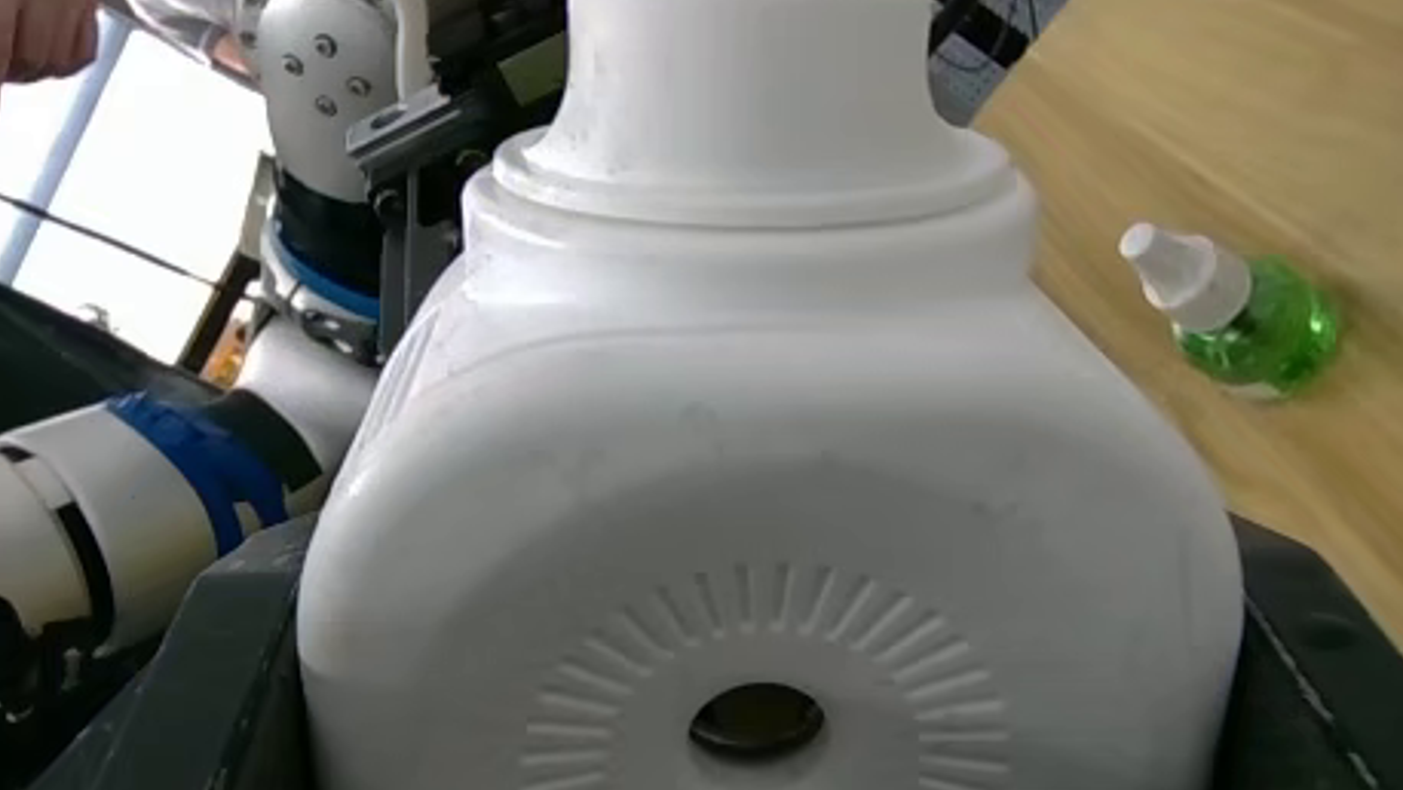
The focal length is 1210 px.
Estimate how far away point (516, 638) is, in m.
0.069
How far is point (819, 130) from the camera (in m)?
0.067
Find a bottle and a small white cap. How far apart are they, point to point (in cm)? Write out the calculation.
Bottle: at (1254, 323), depth ≈ 38.9 cm
Small white cap: at (1193, 280), depth ≈ 38.4 cm
Offset across the image ≈ 2.6 cm
Depth offset = 38.9 - 38.4 = 0.5 cm
Distance = √(offset across the image² + depth offset²) = √(2.6² + 0.5²) = 2.6 cm
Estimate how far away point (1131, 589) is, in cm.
6.9
